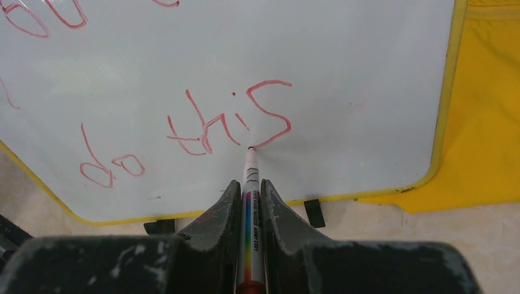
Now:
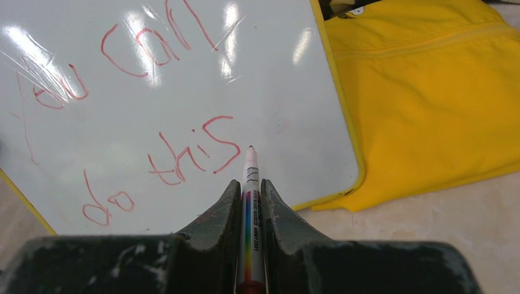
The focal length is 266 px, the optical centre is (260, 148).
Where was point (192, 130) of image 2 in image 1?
[232, 94]
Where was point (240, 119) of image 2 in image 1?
[300, 88]
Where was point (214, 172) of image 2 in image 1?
[252, 147]
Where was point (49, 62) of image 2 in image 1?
out of view
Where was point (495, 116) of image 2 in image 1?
out of view
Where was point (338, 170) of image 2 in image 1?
[406, 166]
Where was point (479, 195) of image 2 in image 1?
out of view
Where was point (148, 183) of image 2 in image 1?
[164, 149]
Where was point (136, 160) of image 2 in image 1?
[151, 120]
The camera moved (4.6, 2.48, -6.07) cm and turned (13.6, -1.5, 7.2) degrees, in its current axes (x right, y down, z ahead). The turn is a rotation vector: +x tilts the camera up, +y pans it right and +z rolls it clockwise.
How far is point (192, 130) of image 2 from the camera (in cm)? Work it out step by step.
Same point in image 1: (232, 94)
Lens distortion: small
Corrected for the turn = (232, 94) rotated by (-13.6, 1.5, -7.2) degrees = (237, 161)
Parallax in x = 237 − 192 = 45 px
Pixels from centre = 237 − 260 = -23 px
Depth = (focal length × move right − pixels from centre × move ahead) / parallax = (266 × 4.6 − (-23) × (-6.07)) / 45 = (1223.6 − 139.61) / 45 = 1083.99 / 45 = 24.1 cm
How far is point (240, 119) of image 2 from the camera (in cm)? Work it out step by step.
Same point in image 1: (300, 88)
Lens distortion: small
Corrected for the turn = (300, 88) rotated by (-13.6, 1.5, -7.2) degrees = (302, 147)
Parallax in x = 302 − 240 = 62 px
Pixels from centre = 302 − 260 = 42 px
Depth = (focal length × move right − pixels from centre × move ahead) / parallax = (266 × 4.6 − 42 × (-6.07)) / 62 = (1223.6 − (-254.94)) / 62 = 1478.54 / 62 = 23.8 cm
